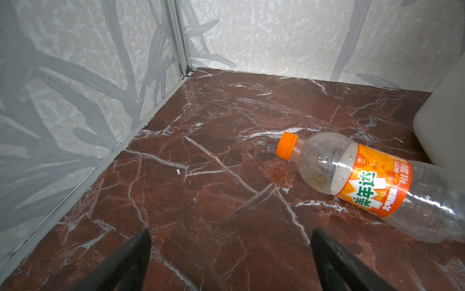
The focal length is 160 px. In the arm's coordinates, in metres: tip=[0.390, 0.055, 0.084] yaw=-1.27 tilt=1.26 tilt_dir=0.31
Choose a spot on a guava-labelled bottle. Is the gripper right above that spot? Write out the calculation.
Guava-labelled bottle: at (406, 191)
Going straight down, the gripper lands at: (232, 269)
Gap right in the picture ≈ 0.147 m
Gap up in the picture ≈ 0.038 m
Picture right, in the arm's axes = (cos(yaw), sin(yaw)) = (cos(-1.27), sin(-1.27)) = (0.296, -0.955)
Picture up, in the arm's axes = (-sin(yaw), cos(yaw)) = (0.955, 0.296)
Move = gap right × picture right + gap up × picture up = 0.147 × (0.296, -0.955) + 0.038 × (0.955, 0.296) = (0.080, -0.129) m
New position = tip + move = (0.390, 0.055) + (0.080, -0.129) = (0.470, -0.074) m
Length of the move = √(0.080² + (-0.129)²) = 0.152 m
Lined up (within 0.02 m)? 0.152 ≥ 0.02, so no
